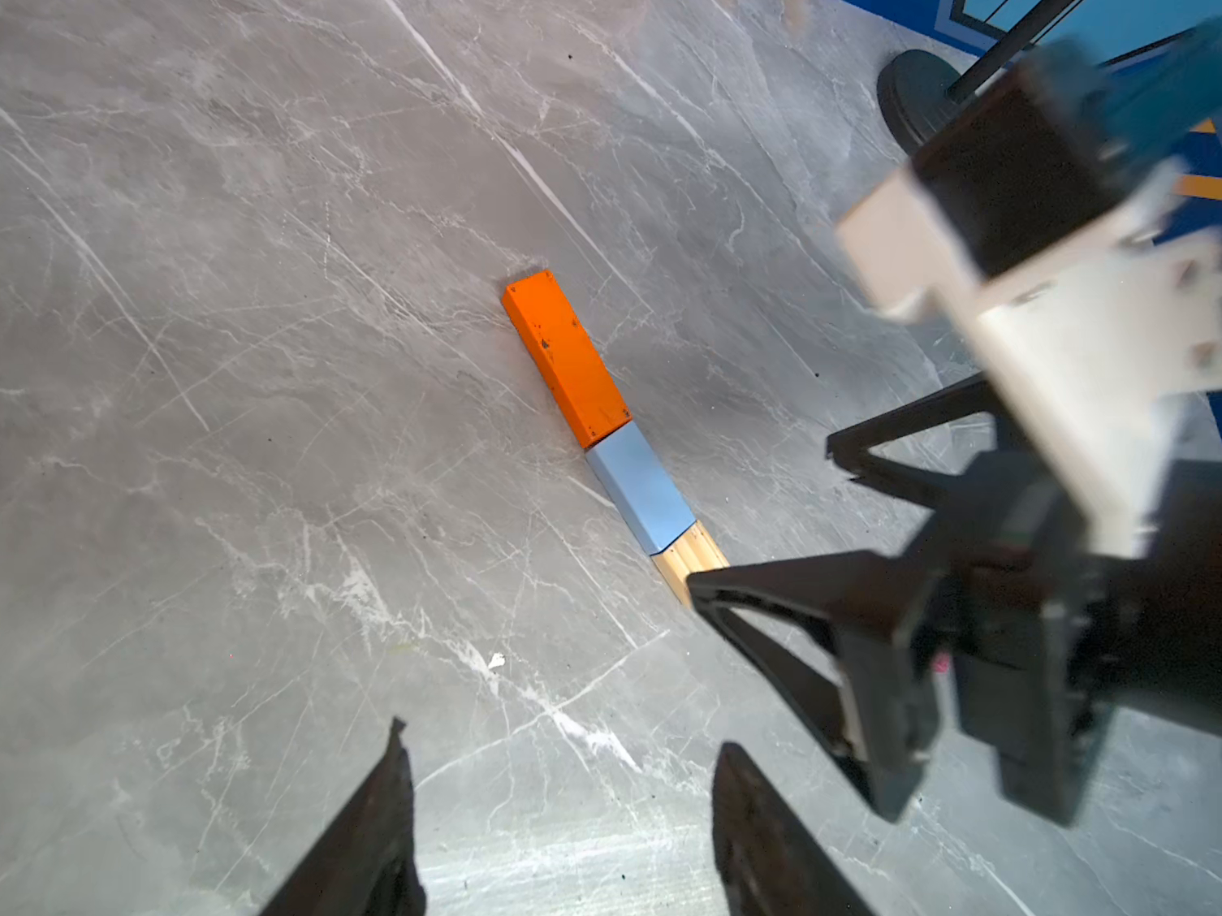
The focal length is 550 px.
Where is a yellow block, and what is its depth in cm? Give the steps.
Location: (691, 553)
Opposite edges: (668, 584), (715, 545)
Apparent span = √((715 - 668)² + (584 - 545)²) = 61 px
Real span ≈ 3.2 cm
Depth = focal length · real span / apparent span = 550 · 3.2 / 61 = 28.9 cm
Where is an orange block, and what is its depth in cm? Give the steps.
Location: (539, 309)
Opposite edges: (523, 279), (608, 434)
Apparent span = √((608 - 523)² + (434 - 279)²) = 177 px
Real span ≈ 9.0 cm
Depth = focal length · real span / apparent span = 550 · 9.0 / 177 = 28.0 cm
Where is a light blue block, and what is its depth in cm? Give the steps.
Location: (625, 465)
Opposite edges: (608, 437), (674, 541)
Apparent span = √((674 - 608)² + (541 - 437)²) = 123 px
Real span ≈ 6.1 cm
Depth = focal length · real span / apparent span = 550 · 6.1 / 123 = 27.3 cm
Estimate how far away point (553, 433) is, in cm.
28.8
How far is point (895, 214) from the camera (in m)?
0.12
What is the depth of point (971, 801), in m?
0.32
